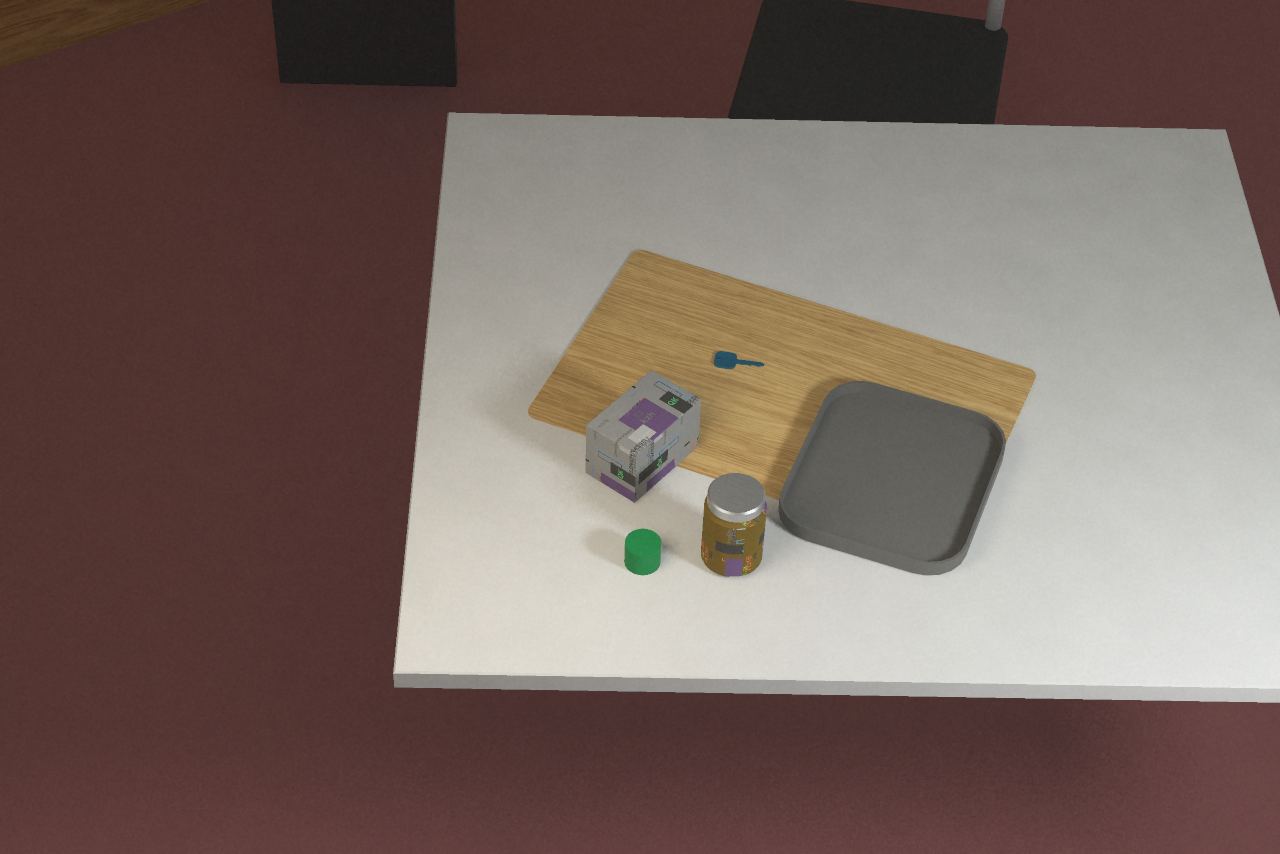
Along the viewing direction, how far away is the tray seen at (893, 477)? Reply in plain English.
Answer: As far as I can tell, the tray seen at (893, 477) is 8.5 ft from the camera.
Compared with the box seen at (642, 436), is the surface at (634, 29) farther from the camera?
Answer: Yes
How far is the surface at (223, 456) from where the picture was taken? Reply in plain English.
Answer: The camera sees the surface at (223, 456) at a depth of 12.7 ft.
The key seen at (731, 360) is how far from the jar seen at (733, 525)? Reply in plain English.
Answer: The actual distance between the jar seen at (733, 525) and the key seen at (731, 360) is close to 1.1 ft.
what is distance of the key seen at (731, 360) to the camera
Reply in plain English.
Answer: The distance between the lens and the key seen at (731, 360) is 8.9 ft.
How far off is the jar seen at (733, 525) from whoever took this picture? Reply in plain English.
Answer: The camera sees the jar seen at (733, 525) at a depth of 7.9 ft.
